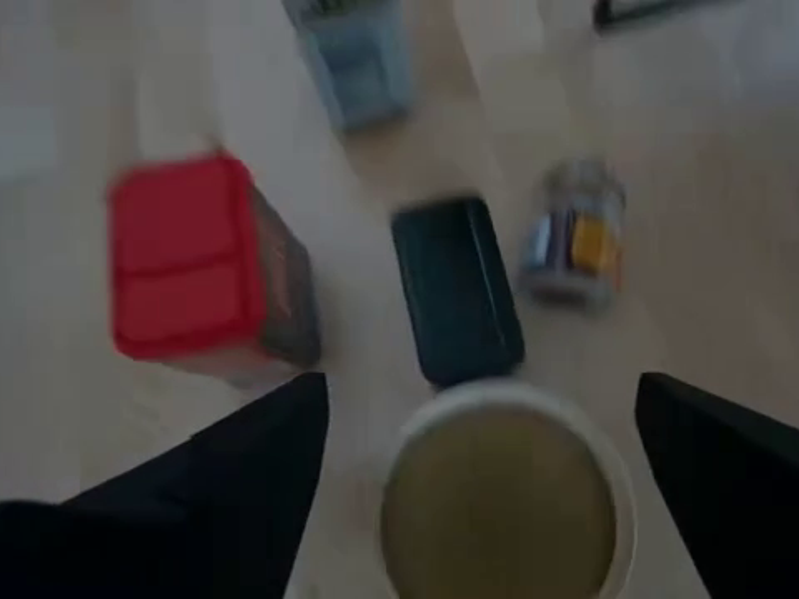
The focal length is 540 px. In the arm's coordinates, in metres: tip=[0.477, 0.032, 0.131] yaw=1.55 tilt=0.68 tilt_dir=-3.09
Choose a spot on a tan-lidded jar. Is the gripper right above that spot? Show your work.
Tan-lidded jar: at (508, 499)
Going straight down, the gripper lands at: (480, 405)
Offset right in the picture ≈ 0.005 m
Offset up in the picture ≈ -0.021 m
Picture right, in the arm's axes = (cos(yaw), sin(yaw)) = (cos(1.55), sin(1.55)) = (0.021, 1.000)
Picture up, in the arm's axes = (-sin(yaw), cos(yaw)) = (-1.000, 0.021)
Move = offset right × picture right + offset up × picture up = 0.005 × (0.021, 1.000) + (-0.021) × (-1.000, 0.021) = (0.021, 0.005) m
Goal = tip + move = (0.477, 0.032) + (0.021, 0.005) = (0.498, 0.037) m
Length of the move = √(0.021² + 0.005²) = 0.022 m
Lined up (within 0.02 m)? 0.022 ≥ 0.02, so no
